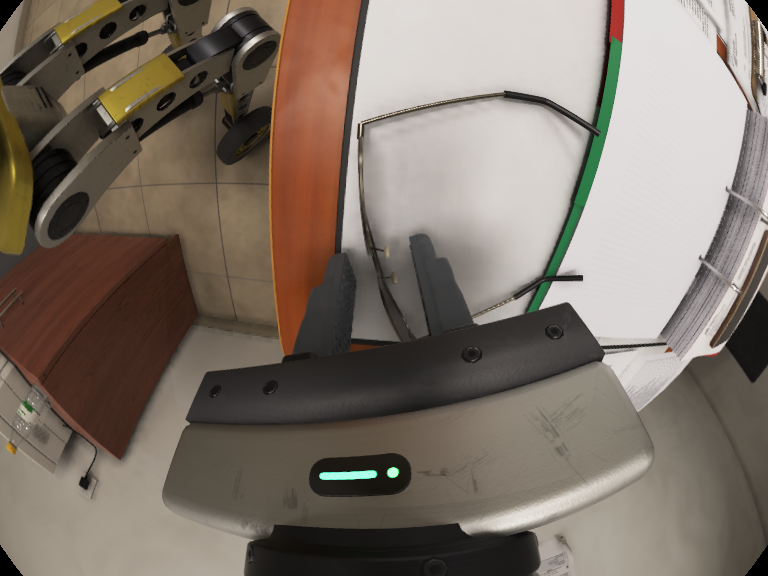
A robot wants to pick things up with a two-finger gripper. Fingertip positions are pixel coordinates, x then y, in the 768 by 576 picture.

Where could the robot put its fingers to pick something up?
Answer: [[446, 78], [458, 125]]

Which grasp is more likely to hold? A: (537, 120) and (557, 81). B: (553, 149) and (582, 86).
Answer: B

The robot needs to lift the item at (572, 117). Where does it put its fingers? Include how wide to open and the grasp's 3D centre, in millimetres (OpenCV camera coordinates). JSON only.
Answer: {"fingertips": [[559, 136], [578, 98]], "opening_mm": 26, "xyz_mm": [99, -91, 106]}

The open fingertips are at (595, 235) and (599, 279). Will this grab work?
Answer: No

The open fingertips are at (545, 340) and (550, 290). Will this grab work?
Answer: No

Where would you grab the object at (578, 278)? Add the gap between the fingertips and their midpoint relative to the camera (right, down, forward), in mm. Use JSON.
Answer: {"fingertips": [[560, 259], [563, 288]], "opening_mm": 26, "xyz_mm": [121, -9, 163]}

